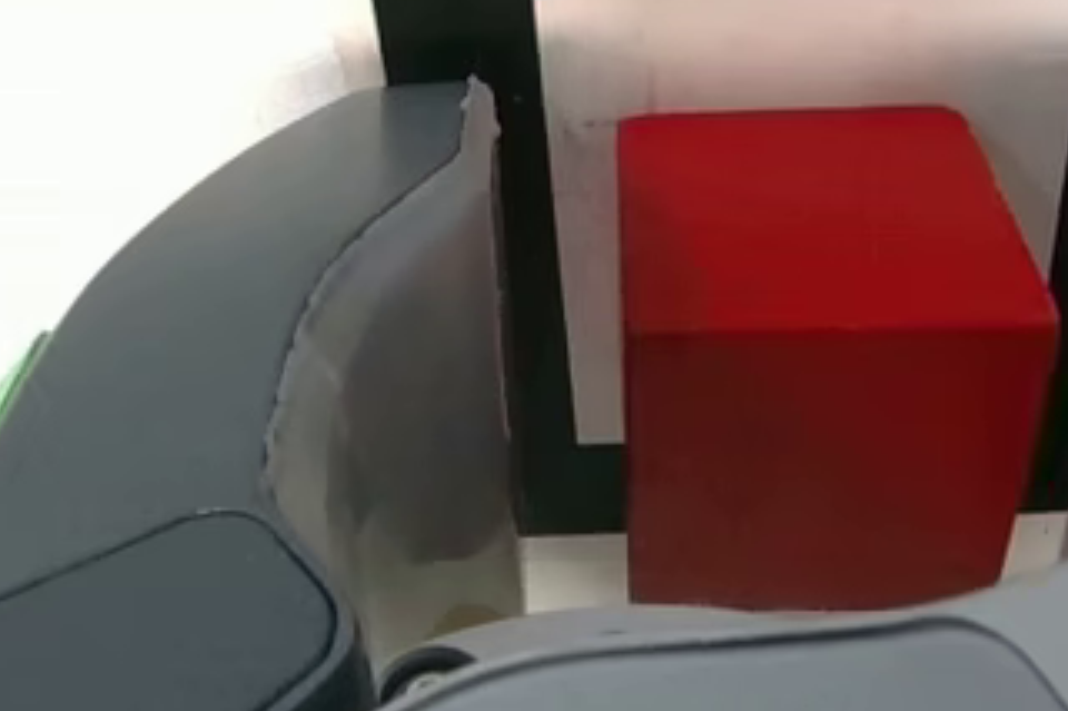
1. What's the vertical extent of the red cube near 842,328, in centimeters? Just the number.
4.1
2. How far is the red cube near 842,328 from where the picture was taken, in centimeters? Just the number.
12.0
